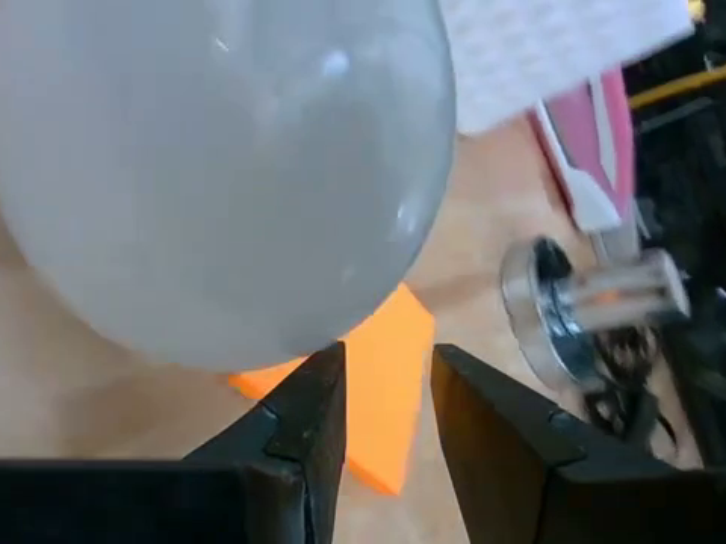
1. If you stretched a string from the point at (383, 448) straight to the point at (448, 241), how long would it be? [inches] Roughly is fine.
The distance is about 5 in.
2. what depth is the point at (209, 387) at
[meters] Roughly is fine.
I'd say 0.13 m.
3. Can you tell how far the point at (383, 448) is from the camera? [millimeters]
That's 166 mm.
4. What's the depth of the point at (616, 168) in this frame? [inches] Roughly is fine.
I'd estimate 17 in.
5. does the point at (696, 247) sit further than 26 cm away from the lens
yes
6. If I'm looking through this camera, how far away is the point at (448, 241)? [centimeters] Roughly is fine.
It's 26 cm away.
